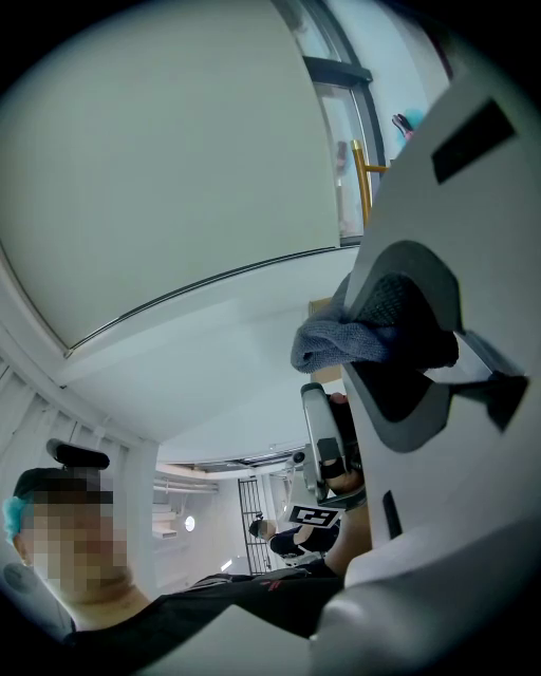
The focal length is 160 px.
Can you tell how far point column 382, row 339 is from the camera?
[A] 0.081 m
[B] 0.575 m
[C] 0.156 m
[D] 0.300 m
A
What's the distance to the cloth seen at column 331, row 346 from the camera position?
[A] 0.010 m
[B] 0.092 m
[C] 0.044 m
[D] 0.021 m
B
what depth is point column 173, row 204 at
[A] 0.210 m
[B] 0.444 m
B
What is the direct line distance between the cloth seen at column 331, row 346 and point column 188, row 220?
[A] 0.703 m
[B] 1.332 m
A
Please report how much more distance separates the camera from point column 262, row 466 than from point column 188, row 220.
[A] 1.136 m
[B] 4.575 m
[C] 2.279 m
B
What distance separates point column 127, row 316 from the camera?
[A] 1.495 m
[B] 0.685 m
B
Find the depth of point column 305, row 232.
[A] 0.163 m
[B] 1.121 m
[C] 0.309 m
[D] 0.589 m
D
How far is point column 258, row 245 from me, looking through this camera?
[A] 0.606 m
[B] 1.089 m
A
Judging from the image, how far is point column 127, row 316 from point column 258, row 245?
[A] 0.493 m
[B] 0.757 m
B
